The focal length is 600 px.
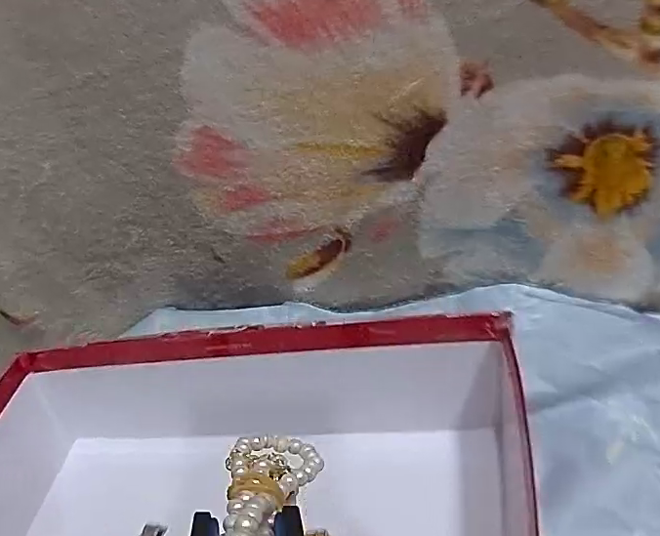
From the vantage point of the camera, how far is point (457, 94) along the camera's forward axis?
0.322 metres

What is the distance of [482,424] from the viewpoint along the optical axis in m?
0.356

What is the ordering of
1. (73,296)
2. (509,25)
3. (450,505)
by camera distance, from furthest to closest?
(73,296) → (450,505) → (509,25)

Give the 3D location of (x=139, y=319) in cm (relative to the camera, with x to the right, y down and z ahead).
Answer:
(-15.1, 3.9, 46.4)

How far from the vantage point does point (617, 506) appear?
298mm

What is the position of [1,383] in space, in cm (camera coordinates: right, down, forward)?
(-22.0, 7.1, 35.8)

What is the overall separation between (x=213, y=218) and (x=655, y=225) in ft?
0.951

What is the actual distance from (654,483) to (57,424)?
1.339 ft

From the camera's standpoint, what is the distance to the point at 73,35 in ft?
1.018

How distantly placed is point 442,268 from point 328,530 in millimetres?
189

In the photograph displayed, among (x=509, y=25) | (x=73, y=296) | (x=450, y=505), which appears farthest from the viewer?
(x=73, y=296)

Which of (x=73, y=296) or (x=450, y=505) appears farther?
(x=73, y=296)

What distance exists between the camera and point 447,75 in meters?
0.315

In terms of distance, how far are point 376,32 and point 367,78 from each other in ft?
0.090

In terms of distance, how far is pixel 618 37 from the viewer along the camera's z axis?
0.923ft

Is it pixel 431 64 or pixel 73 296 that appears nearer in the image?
pixel 431 64

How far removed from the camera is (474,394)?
343 millimetres

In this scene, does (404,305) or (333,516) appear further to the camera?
(404,305)

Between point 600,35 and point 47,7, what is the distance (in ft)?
0.982

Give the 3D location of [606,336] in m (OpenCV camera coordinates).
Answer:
(0.174, 0.036, 0.350)

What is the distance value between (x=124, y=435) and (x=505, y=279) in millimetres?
292

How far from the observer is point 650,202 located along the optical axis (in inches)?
13.51

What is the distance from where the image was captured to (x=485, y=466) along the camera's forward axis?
0.336 m
